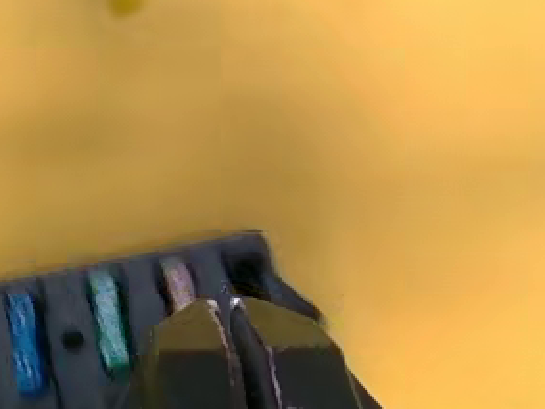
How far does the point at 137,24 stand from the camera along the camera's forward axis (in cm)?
22.2

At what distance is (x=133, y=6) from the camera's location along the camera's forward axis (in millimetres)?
225

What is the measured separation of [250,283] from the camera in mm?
162

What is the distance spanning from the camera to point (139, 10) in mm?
224

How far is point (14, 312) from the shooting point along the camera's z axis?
0.15 metres

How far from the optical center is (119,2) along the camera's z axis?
0.23m

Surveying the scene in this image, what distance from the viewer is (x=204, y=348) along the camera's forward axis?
7.5 cm

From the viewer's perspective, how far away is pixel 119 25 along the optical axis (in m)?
0.22
